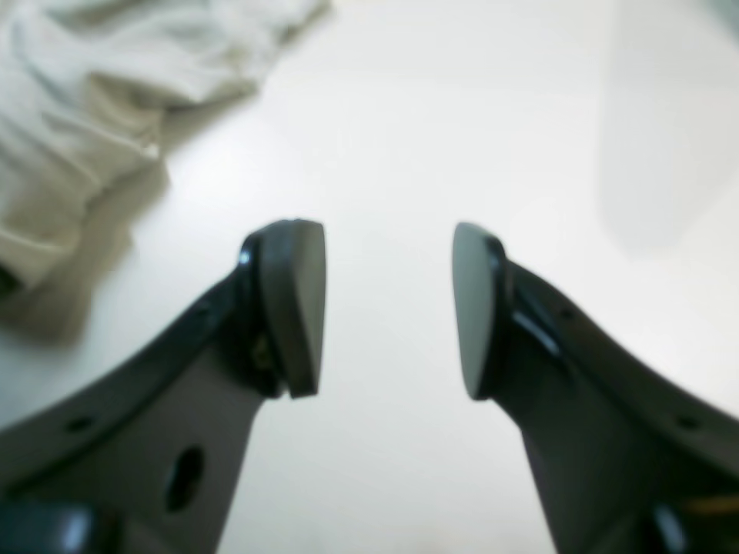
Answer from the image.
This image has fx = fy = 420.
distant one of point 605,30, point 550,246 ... point 605,30
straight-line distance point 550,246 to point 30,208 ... 32.1 centimetres
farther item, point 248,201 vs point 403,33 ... point 403,33
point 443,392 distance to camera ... 26.4 centimetres
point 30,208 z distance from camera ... 23.9 centimetres
